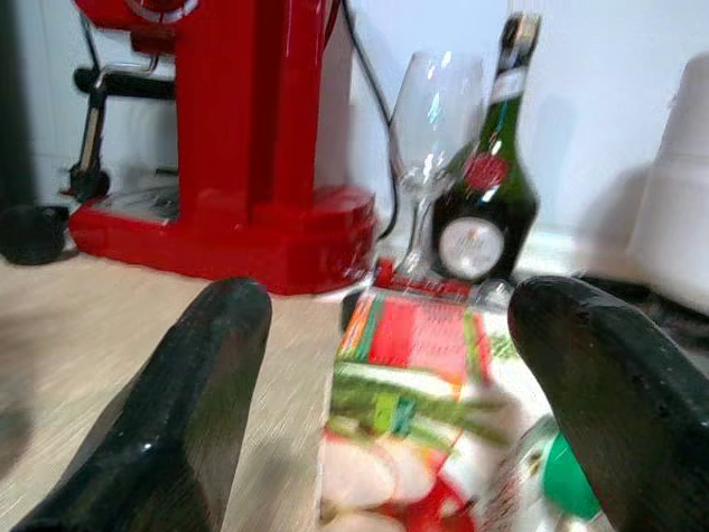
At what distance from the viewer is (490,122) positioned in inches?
15.96

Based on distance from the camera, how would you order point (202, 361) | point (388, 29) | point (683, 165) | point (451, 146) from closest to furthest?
point (202, 361) < point (683, 165) < point (451, 146) < point (388, 29)

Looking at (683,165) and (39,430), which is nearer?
(39,430)

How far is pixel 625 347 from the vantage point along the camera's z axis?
0.221 feet

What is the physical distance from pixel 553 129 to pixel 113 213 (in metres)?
0.44

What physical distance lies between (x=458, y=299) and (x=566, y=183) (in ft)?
0.73

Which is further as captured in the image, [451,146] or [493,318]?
[451,146]

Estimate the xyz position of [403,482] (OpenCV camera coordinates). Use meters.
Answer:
(0.015, 0.067, 0.140)

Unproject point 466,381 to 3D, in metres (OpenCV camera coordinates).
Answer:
(0.034, 0.035, 0.137)

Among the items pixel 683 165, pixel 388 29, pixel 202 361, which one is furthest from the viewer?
pixel 388 29

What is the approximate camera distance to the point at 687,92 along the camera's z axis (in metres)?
0.32

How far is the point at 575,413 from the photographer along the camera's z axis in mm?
82

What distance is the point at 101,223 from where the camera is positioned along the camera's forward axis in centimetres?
38.5

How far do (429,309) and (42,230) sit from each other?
332 mm

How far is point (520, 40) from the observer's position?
0.38m

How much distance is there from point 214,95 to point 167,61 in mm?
77

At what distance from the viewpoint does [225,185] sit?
1.126 feet

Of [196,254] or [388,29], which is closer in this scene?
[196,254]

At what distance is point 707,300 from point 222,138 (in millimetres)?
353

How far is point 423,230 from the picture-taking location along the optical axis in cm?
42.2

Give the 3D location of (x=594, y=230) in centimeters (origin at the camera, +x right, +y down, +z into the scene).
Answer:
(26.3, -3.9, 49.2)

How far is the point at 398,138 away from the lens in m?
0.39

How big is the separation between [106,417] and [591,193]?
520 mm
